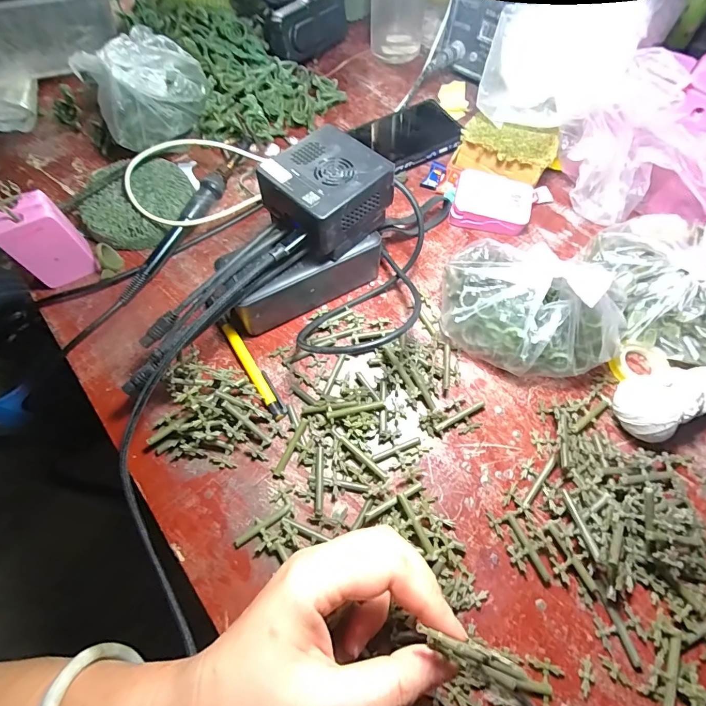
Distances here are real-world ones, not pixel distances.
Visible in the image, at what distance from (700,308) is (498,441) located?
0.19m

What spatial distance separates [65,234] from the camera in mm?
339

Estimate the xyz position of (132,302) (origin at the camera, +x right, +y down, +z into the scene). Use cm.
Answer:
(-20.2, -4.6, 36.2)

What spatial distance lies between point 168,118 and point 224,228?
0.439 feet

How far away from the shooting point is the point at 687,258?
0.32 m

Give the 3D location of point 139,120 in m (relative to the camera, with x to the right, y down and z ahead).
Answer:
(-0.214, -0.233, 0.397)

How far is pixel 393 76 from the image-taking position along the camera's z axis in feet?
1.68

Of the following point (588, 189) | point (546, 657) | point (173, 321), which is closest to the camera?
point (546, 657)

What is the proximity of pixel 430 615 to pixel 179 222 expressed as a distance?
37.5cm

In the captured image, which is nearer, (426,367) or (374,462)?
(374,462)

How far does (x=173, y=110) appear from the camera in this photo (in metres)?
0.42

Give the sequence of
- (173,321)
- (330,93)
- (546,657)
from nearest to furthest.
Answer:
(546,657) < (173,321) < (330,93)

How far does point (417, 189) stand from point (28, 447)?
114.4 cm

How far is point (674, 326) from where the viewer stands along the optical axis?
0.32 m

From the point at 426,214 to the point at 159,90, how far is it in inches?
11.37

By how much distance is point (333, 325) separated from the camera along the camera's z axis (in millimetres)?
340

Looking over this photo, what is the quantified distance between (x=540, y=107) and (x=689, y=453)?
32.8 centimetres

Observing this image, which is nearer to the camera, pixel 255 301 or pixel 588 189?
pixel 255 301

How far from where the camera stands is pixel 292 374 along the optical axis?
326mm

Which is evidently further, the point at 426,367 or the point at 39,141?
the point at 39,141

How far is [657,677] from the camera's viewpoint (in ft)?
0.76

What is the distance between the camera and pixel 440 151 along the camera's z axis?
16.71 inches

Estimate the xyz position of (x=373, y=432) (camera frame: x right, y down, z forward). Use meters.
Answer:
(0.016, 0.060, 0.300)
